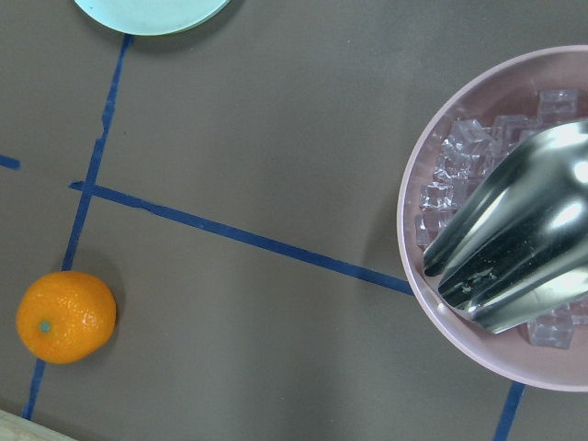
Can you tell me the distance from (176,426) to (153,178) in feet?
0.737

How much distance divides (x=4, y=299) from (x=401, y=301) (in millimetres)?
370

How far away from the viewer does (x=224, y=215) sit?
1.222 feet

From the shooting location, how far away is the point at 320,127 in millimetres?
360

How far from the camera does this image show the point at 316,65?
359 mm

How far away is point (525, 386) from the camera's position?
13.49 inches

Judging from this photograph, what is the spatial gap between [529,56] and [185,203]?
0.920 ft

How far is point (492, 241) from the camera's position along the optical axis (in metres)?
0.273

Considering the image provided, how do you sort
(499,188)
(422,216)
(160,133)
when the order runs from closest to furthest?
1. (499,188)
2. (422,216)
3. (160,133)

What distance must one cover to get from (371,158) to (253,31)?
0.491 ft

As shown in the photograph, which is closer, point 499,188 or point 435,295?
point 499,188

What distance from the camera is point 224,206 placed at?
1.221 feet

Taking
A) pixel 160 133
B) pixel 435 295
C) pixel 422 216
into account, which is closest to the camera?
pixel 435 295

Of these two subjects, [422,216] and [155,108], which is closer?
[422,216]

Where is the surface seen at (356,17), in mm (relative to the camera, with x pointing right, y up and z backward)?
(52, 168, -354)

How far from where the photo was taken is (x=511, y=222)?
0.267 metres

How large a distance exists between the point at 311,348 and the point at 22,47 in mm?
383

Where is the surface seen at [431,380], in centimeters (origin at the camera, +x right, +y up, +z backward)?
(11.3, -13.4, -35.3)

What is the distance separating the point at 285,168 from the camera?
36.5 cm

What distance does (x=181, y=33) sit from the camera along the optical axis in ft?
1.227

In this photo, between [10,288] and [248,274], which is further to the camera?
[10,288]

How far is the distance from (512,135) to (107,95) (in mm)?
340

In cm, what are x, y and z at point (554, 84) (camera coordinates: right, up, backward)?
(17.2, 9.0, -28.1)
